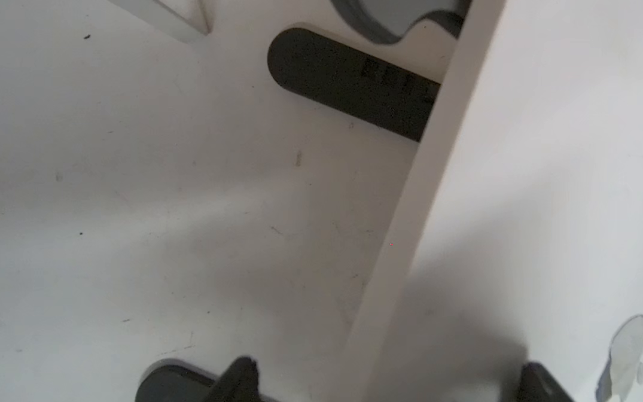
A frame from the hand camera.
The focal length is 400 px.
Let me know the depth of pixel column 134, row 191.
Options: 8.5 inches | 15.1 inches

8.5 inches

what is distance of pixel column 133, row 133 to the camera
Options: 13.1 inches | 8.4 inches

8.4 inches

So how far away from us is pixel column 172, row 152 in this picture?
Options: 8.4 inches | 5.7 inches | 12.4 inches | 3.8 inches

8.4 inches

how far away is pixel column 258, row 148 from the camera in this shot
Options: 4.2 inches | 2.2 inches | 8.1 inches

8.1 inches

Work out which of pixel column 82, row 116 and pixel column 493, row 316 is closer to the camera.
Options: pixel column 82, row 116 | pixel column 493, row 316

pixel column 493, row 316

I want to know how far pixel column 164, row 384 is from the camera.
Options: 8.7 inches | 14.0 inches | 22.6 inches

8.7 inches

